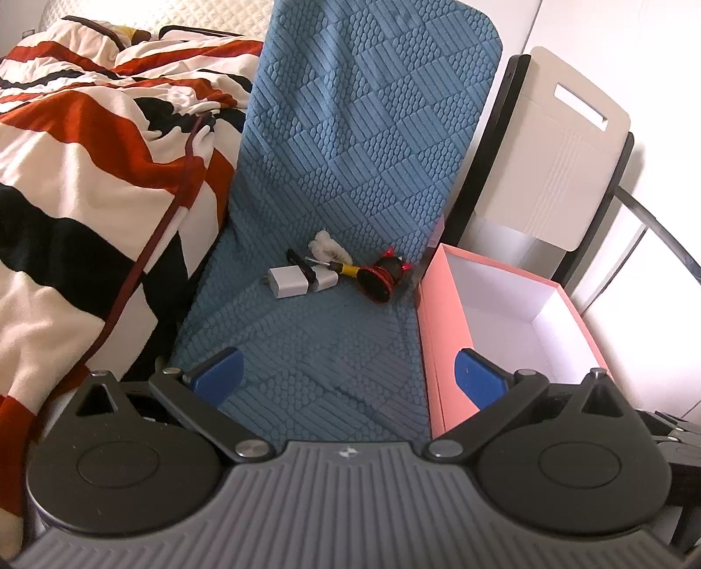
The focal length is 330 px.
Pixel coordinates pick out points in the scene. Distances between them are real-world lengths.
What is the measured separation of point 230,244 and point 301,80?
0.949ft

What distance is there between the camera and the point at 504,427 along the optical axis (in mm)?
65

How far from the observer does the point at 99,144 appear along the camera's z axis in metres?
0.31

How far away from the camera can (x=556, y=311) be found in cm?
57.4

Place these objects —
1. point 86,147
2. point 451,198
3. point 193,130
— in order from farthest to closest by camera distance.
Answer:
point 451,198
point 193,130
point 86,147

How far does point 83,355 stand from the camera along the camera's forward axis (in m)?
0.19

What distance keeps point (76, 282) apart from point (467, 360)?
297 millimetres

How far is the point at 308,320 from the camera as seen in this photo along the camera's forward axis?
49.2cm

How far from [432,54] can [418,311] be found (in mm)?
435

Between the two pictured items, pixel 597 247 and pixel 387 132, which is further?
pixel 597 247

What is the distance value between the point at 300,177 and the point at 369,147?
122mm

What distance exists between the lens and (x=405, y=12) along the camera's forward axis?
1.178 feet

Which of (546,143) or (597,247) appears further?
(597,247)

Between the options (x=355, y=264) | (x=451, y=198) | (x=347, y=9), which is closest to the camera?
(x=347, y=9)

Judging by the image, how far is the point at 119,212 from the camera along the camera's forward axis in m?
0.29

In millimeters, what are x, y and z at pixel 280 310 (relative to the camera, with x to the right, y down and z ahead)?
(-102, 59, 485)

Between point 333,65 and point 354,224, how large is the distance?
0.893 ft

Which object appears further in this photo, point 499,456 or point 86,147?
point 86,147

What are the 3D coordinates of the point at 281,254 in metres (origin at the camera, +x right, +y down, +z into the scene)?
(-0.118, -0.031, 0.566)

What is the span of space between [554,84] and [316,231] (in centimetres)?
50.8

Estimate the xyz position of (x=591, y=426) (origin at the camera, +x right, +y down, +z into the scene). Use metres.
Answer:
(0.058, 0.037, 0.054)

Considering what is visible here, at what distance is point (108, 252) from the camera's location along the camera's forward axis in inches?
9.94

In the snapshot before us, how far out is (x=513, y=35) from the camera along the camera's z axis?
1059mm
